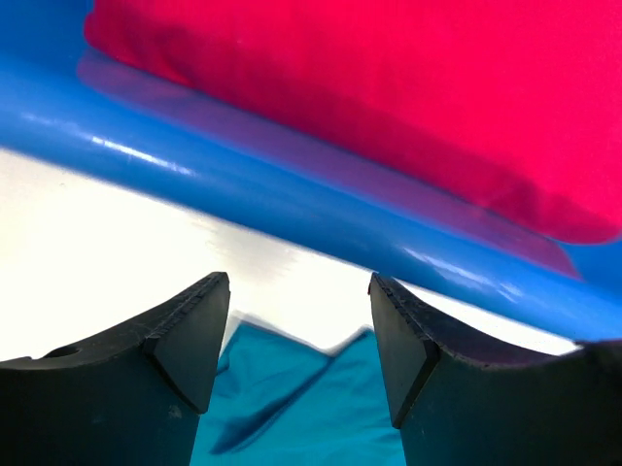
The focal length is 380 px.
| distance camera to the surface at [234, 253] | 21.9 cm |
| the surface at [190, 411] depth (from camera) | 10.6 cm |
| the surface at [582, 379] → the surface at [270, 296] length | 20.0 cm |
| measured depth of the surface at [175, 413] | 9.4 cm |
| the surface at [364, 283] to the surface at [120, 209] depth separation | 3.4 cm |
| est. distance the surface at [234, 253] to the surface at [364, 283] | 8.1 cm |
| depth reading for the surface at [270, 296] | 23.1 cm |
